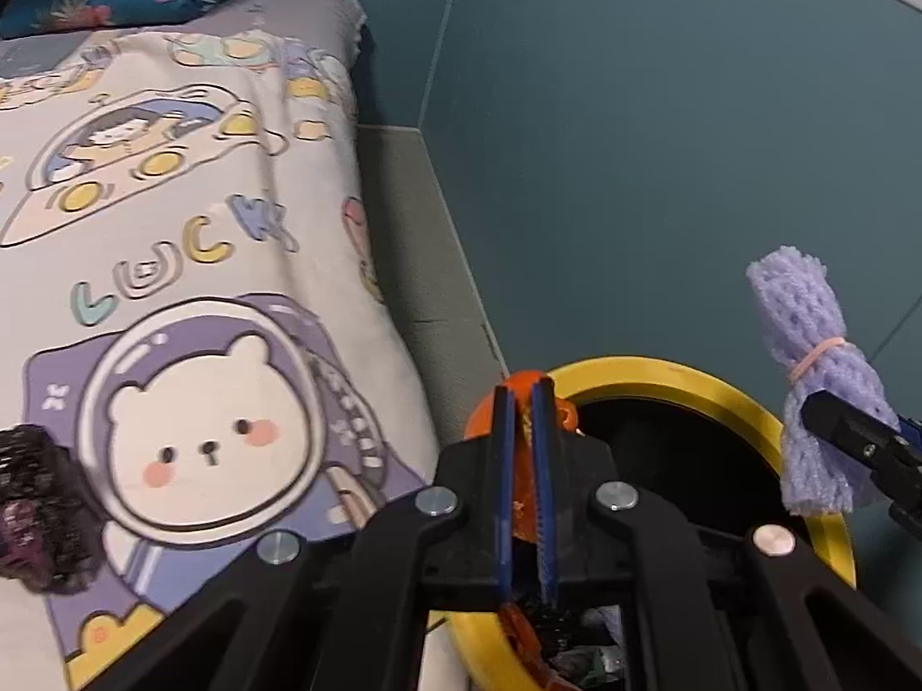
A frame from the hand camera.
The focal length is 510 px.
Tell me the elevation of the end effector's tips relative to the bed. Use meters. The tips are 0.142 m up.
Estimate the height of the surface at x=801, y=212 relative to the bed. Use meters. It's 0.090 m up.
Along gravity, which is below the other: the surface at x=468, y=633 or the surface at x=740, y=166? The surface at x=468, y=633 is lower.
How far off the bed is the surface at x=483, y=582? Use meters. It's 0.180 m up.
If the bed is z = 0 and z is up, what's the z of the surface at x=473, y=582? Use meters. Its height is 0.179 m.
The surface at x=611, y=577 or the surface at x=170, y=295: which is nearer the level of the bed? The surface at x=170, y=295 is lower.
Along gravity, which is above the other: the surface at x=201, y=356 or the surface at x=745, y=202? The surface at x=745, y=202 is higher.
